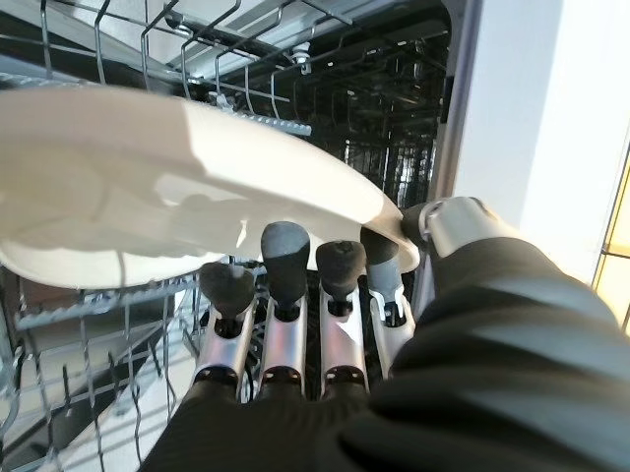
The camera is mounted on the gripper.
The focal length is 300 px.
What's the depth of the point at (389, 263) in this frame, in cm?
11.2
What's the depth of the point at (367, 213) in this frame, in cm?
10.3
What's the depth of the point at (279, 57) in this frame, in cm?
36.3
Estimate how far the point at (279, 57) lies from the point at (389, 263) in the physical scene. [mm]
345
